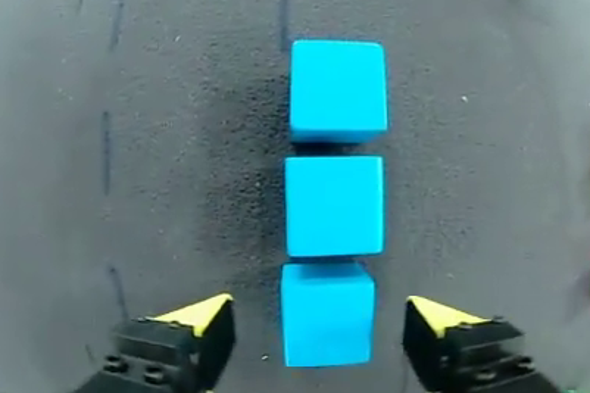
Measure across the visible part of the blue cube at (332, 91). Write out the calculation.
Actual size ≈ 3.0 cm
Edge pixels: (290, 91), (386, 91)
Size in the image = 386 - 290 = 96 px
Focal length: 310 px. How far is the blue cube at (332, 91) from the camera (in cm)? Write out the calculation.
Depth = focal length * actual size / size in the image = 310 * 3.0 / 96 = 9.7 cm
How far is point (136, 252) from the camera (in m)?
0.12
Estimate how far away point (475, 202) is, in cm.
12.7
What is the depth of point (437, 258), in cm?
12.6
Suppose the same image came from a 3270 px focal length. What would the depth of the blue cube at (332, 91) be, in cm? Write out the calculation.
Depth = focal length * actual size / size in the image = 3270 * 3.0 / 96 = 102.2 cm
